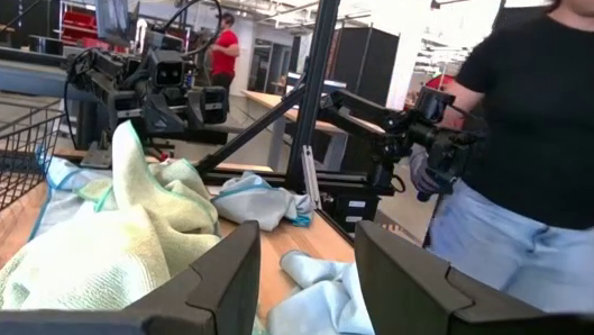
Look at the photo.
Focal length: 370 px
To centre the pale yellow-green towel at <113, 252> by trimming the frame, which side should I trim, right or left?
right
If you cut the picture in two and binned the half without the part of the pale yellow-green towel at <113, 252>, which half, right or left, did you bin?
right
